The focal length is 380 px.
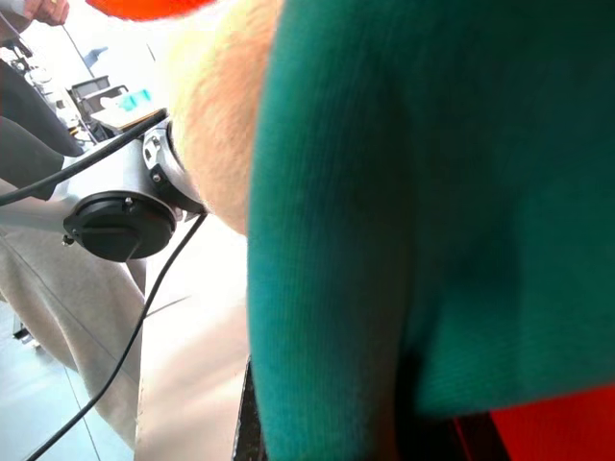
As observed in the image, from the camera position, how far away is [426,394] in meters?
0.062

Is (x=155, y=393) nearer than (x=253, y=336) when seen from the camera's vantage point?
No

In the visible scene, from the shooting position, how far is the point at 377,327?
0.060m

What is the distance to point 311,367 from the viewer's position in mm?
60

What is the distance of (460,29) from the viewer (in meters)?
0.052

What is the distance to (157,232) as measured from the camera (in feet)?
0.845

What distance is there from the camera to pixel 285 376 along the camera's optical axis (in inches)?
2.39

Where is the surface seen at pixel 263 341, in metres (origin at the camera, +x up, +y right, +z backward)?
(-0.018, -0.006, -0.062)

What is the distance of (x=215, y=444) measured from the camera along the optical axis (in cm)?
22.8

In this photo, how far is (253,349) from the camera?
0.064m

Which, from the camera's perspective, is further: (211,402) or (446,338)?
(211,402)

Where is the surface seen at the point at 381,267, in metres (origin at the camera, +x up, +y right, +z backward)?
(-0.006, 0.012, -0.060)

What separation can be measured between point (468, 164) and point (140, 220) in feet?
0.747

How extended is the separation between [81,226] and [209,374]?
0.135 metres

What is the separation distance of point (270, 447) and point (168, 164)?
0.209m

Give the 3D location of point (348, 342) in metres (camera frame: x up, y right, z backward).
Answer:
(-0.018, 0.007, -0.059)

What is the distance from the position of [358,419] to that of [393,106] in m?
0.048

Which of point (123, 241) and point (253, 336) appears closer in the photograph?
point (253, 336)

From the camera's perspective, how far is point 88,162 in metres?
0.232
